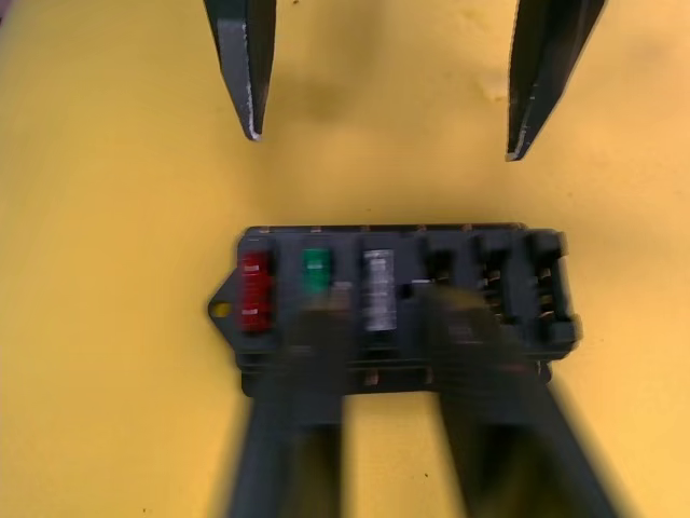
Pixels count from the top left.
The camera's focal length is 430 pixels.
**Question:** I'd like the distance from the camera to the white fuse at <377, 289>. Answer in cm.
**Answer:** 11.1 cm

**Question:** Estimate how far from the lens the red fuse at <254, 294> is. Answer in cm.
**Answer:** 10.8 cm

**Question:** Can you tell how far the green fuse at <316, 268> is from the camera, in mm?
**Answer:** 110 mm

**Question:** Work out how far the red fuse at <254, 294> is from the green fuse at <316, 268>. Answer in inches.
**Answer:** 0.7 in

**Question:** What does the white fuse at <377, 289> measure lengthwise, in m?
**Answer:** 0.021 m

